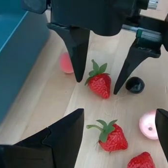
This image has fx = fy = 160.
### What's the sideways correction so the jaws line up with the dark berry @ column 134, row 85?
2.8 centimeters right

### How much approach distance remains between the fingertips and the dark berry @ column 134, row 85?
10.4 centimeters

